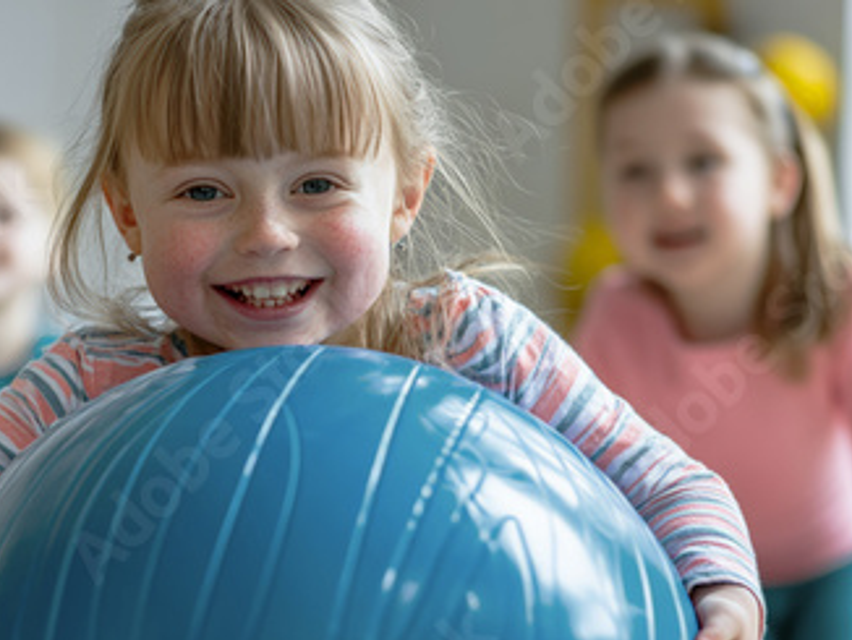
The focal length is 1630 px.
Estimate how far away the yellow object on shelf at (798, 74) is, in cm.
453.1
